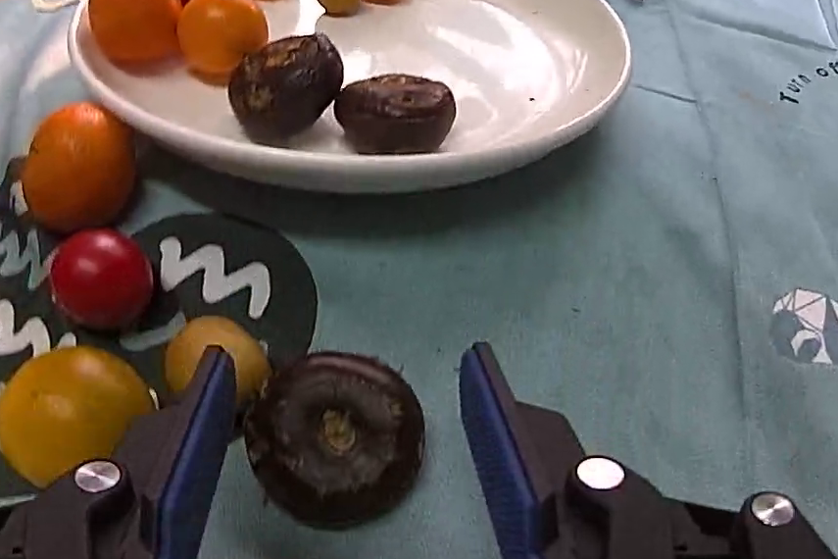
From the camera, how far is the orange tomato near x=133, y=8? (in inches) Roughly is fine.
9 in
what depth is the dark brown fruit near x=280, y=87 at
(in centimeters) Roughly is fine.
21 cm
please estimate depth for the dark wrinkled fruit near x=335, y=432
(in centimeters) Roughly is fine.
13 cm
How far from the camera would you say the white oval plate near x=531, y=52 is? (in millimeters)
284 mm
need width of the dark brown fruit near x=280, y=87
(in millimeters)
43 mm
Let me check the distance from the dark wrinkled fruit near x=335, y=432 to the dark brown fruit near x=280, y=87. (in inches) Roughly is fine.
5 in
